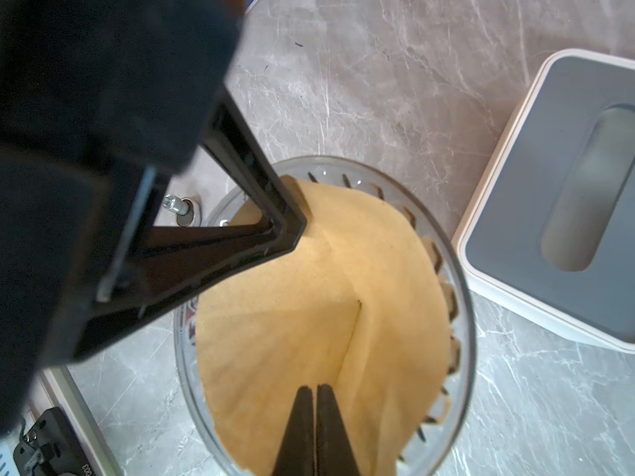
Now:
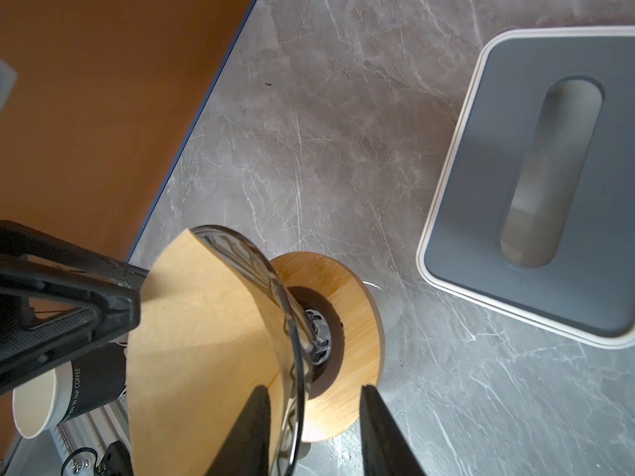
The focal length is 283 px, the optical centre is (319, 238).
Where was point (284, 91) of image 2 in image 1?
[316, 56]
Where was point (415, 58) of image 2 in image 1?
[460, 57]
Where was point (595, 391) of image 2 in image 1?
[586, 394]
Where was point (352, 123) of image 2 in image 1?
[387, 106]
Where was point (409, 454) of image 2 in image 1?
on the gripper
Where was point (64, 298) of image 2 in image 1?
moved
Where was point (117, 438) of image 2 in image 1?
[56, 404]
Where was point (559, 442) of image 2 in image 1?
[549, 437]
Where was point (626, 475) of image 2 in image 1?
[603, 469]
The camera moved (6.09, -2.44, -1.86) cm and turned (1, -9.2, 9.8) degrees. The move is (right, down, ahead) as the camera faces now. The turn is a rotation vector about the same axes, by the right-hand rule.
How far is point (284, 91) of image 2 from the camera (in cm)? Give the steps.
In image 1: (316, 56)
Lens distortion: small, but non-square pixels can throw off triangulation
Depth by eye ~ 35.9 cm
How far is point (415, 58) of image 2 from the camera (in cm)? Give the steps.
In image 1: (460, 57)
Lens distortion: small, but non-square pixels can throw off triangulation
Depth by eye ~ 29.1 cm
